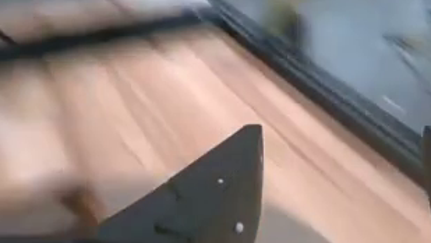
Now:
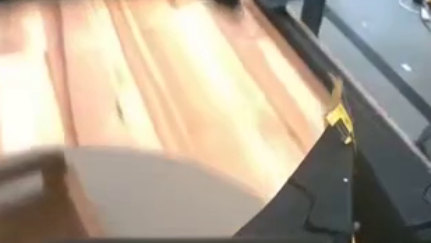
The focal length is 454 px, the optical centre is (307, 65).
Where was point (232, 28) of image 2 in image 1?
[225, 70]
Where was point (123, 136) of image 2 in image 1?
[132, 170]
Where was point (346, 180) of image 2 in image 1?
on the gripper
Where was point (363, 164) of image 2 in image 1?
on the gripper
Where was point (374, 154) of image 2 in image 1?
on the gripper
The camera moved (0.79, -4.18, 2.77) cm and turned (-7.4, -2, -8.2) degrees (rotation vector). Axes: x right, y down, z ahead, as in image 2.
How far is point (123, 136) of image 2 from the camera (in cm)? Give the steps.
Same point in image 1: (132, 170)
Lens distortion: small
With the camera's turn undone = (132, 170) rotated by (7.4, 2, 8.2) degrees = (144, 85)
Disparity in y = 85 - 136 = -51 px
Pixels from centre = 85 - 65 = 20 px
Depth = (focal length × move down - pixels from centre × move ahead) / disparity = (454 × (-4.18) - 20 × 2.77) / (-51) = (-1897.72 - 55.4) / (-51) = -1953.12 / (-51) = 38.3 cm
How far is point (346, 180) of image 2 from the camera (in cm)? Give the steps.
Same point in image 1: it moves with the camera, so can't triangulate
Estimated depth ≈ 7.6 cm
